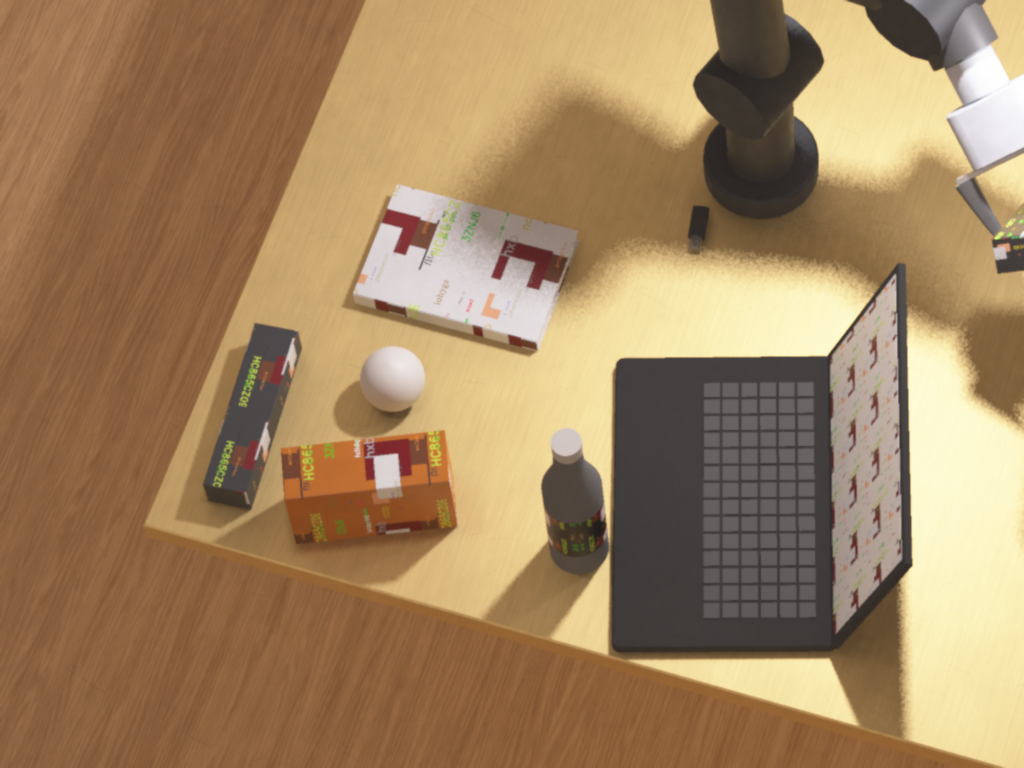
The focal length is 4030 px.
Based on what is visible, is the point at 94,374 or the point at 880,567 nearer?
the point at 880,567

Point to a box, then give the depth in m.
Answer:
[252,416], 4.094 m

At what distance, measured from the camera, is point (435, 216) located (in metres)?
4.21

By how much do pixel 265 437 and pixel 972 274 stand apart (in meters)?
0.75

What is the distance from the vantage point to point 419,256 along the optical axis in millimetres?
4190

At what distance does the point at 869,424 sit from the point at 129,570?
4.134 feet

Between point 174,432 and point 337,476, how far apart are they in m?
1.02

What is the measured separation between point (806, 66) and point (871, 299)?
0.25 metres

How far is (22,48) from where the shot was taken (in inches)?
207.12

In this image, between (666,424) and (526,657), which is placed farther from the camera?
(526,657)

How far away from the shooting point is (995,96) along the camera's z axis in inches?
151.98

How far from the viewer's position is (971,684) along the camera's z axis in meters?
3.94

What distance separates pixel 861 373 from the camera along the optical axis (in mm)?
3997

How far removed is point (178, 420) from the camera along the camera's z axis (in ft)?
16.35

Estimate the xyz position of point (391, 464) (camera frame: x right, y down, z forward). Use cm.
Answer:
(-11.9, 8.0, 398.5)

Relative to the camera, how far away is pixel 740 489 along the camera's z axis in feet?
13.28

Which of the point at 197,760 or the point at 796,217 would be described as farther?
the point at 197,760

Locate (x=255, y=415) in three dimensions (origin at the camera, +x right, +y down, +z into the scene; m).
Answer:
(-0.261, 0.032, 4.094)
